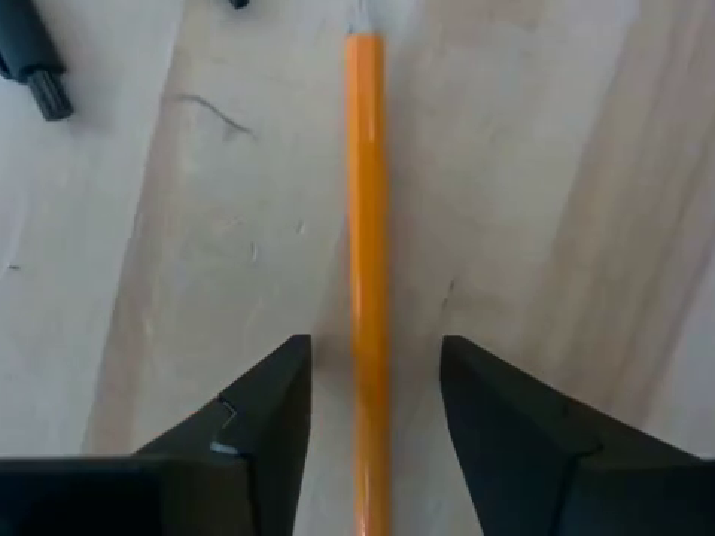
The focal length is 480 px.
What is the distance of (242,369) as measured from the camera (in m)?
0.110

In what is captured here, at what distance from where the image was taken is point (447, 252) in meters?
0.105

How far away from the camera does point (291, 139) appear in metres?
0.102

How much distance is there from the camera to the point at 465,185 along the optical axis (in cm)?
10.2

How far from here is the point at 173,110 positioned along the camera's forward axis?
0.332 feet

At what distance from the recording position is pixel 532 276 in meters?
0.105

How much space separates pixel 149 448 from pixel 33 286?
0.239ft

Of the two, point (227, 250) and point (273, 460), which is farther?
point (227, 250)

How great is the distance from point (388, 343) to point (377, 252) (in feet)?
0.069

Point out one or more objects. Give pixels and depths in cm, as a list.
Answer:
- orange pencil (365, 224): 10.1 cm

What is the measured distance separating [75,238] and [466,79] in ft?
0.302

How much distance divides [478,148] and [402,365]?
0.050 metres

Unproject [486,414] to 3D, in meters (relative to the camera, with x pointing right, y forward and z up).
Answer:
(0.021, 0.081, -0.025)

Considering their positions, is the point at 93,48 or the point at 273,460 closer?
the point at 273,460

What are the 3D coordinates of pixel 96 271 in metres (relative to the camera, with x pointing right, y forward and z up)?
(-0.060, 0.107, -0.001)

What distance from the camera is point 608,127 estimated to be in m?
0.100

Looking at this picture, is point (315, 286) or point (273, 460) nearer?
point (273, 460)

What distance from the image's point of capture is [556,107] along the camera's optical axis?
10.0cm
